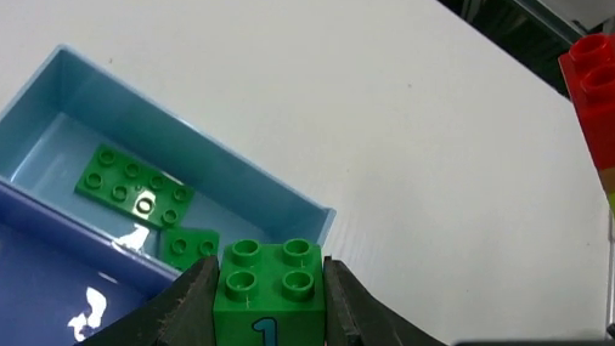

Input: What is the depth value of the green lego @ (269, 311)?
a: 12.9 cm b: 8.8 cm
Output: a
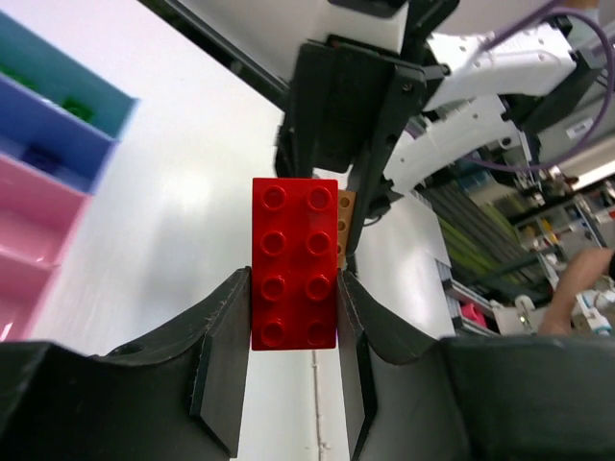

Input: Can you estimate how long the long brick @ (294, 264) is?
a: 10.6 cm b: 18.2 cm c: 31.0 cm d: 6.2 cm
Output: d
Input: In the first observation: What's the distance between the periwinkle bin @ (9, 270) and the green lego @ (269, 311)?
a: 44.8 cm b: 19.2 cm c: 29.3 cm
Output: b
